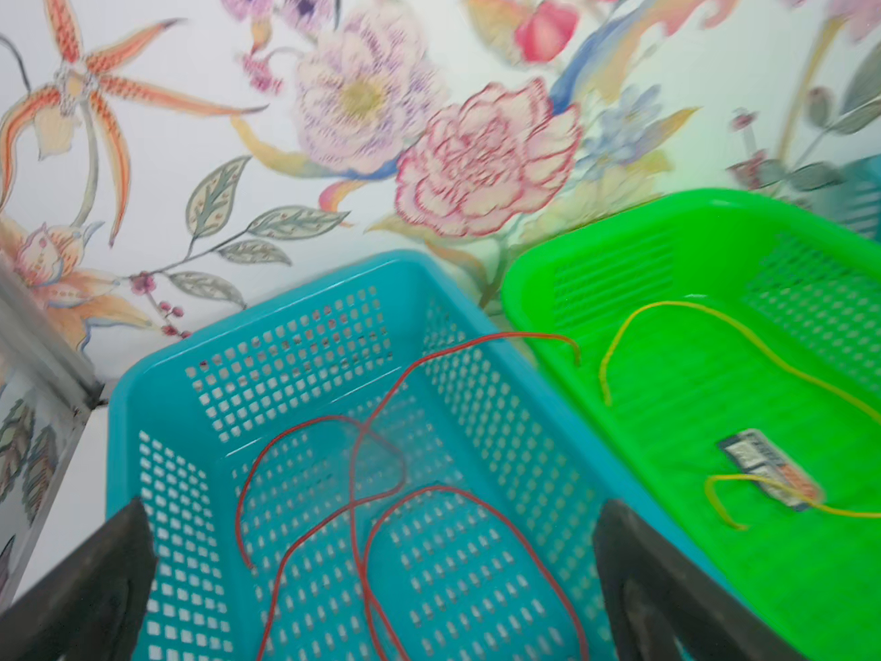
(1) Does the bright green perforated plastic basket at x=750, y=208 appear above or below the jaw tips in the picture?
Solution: Above.
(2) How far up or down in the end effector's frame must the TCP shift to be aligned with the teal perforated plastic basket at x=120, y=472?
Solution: 14.1 cm down.
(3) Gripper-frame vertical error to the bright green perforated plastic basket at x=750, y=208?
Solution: 3.9 cm down.
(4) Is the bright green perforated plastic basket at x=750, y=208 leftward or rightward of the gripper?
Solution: Right.
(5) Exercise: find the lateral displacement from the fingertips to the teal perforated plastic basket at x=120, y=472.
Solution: 15.7 cm to the left.
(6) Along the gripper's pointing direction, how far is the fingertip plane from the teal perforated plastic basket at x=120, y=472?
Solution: 13.4 cm.
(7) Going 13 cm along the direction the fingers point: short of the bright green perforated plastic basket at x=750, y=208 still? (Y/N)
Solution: Y.
